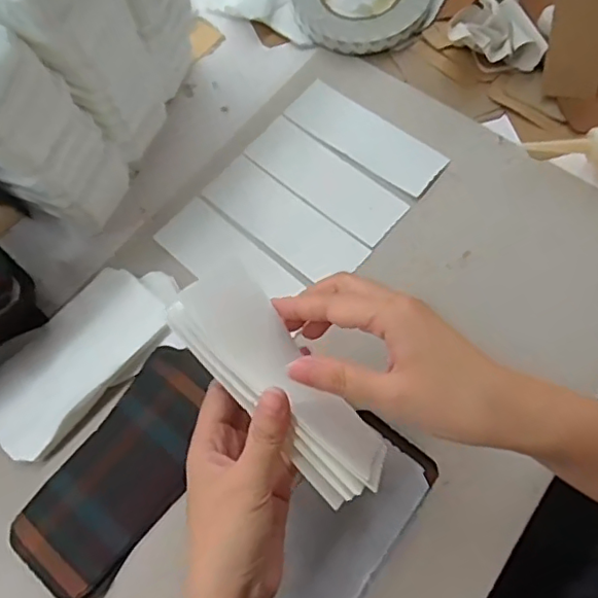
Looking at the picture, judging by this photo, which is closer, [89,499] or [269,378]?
[269,378]

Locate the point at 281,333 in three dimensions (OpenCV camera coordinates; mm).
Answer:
(-11, 21, 368)

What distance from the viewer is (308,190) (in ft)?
1.656

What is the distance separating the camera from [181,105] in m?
0.555

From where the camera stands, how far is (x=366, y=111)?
523 millimetres

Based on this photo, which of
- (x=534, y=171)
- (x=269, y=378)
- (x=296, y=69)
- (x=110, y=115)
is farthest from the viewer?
(x=296, y=69)

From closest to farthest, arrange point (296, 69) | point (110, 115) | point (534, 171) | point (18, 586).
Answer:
point (18, 586), point (110, 115), point (534, 171), point (296, 69)

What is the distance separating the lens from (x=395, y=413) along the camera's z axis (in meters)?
0.311

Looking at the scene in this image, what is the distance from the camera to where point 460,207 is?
48.8 centimetres

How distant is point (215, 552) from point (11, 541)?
0.563 feet

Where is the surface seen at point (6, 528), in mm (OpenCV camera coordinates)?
(-194, 152, 405)

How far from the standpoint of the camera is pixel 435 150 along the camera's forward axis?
0.509m

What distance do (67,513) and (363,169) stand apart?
1.132 ft

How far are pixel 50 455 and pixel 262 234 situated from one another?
0.746 feet

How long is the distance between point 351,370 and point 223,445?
0.093 metres

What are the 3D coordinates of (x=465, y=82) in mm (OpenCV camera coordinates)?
(154, -200, 538)

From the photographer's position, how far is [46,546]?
39.9 centimetres

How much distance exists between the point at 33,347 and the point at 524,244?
39.0 centimetres

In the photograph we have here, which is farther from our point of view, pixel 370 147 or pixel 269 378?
pixel 370 147

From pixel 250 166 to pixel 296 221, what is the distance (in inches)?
2.76

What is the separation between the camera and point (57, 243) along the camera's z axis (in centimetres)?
49.7

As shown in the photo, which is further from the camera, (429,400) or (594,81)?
(594,81)

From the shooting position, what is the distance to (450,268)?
0.481 meters
